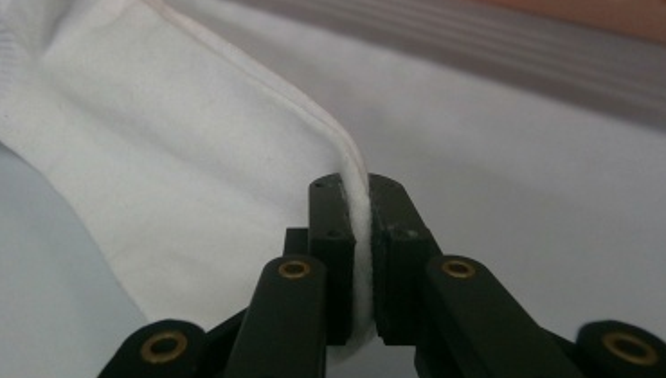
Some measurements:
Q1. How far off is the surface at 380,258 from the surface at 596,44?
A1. 4.8 in

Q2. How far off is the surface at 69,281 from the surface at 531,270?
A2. 6.7 in

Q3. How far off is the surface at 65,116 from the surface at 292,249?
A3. 5.3 in

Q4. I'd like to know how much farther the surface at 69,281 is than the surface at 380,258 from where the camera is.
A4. 2.9 in

